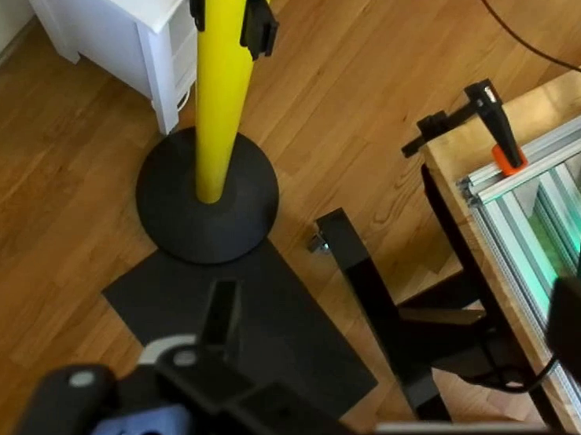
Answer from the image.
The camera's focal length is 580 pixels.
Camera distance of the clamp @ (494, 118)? 62 centimetres
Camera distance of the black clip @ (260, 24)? 45 centimetres
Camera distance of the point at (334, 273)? 148 centimetres
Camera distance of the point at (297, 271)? 147 centimetres
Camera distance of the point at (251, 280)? 145 centimetres
